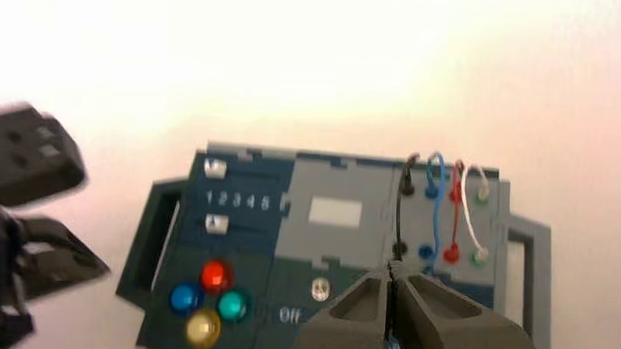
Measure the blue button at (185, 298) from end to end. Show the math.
Real size ≈ 2.9 cm
Endpoints: (169, 298), (203, 298)
Apparent size = 203 - 169 = 34 px
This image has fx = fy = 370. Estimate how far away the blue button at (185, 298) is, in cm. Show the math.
Distance from the camera = focal length * real size / apparent size = 370 * 2.9 / 34 = 31.6 cm
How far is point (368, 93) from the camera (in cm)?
49.9
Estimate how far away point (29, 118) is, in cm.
22.8
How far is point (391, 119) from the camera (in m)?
0.481
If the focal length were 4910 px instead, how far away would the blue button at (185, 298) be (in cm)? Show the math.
Distance from the camera = focal length * real size / apparent size = 4910 * 2.9 / 34 = 418.8 cm
